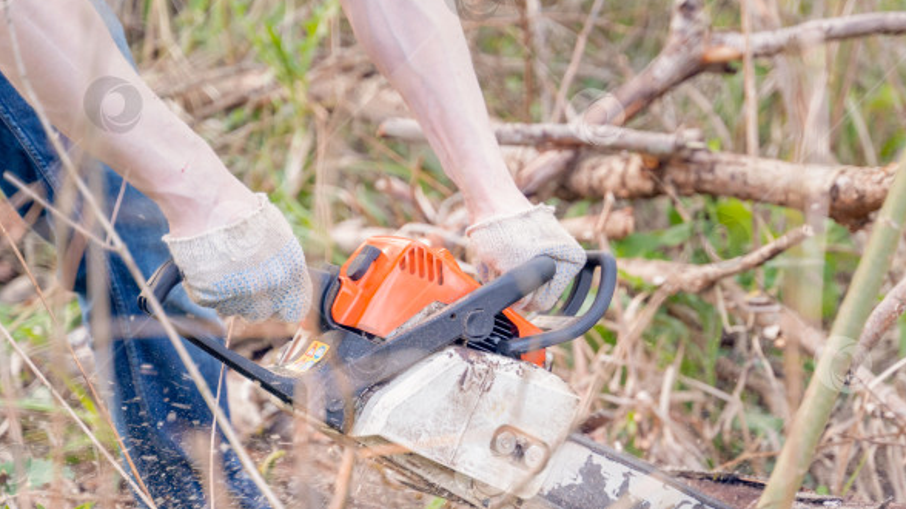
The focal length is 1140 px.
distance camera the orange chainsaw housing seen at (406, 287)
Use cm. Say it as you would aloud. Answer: one hundred eleven centimetres
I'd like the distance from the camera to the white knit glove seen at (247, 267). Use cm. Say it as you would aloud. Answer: one hundred five centimetres
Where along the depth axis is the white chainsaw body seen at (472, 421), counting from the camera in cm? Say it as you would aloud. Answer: one hundred nine centimetres
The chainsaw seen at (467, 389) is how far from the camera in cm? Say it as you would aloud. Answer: one hundred eight centimetres
